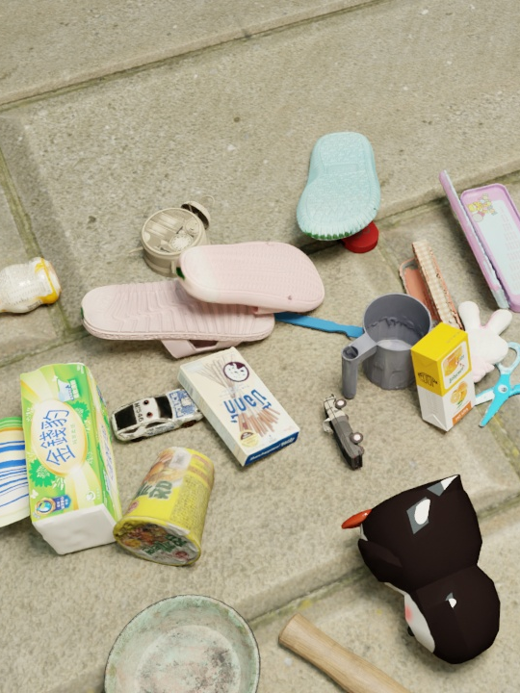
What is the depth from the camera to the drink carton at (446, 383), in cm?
106.7
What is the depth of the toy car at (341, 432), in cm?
106.7
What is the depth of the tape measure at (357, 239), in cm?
124.0
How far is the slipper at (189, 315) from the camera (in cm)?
112.9
